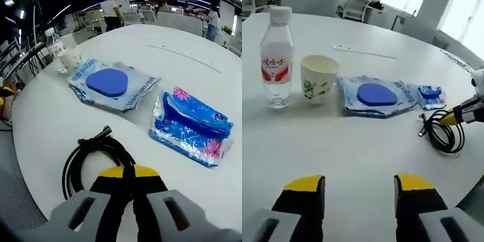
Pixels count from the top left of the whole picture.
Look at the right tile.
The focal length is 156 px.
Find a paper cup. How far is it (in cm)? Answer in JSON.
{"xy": [318, 79], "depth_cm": 25.3}
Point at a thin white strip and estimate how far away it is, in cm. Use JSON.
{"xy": [364, 52], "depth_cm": 58.9}
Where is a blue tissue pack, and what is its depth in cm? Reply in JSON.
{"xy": [431, 96], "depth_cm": 45.0}
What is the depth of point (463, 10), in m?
1.916
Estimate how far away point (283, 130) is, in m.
0.235
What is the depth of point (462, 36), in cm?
209.6
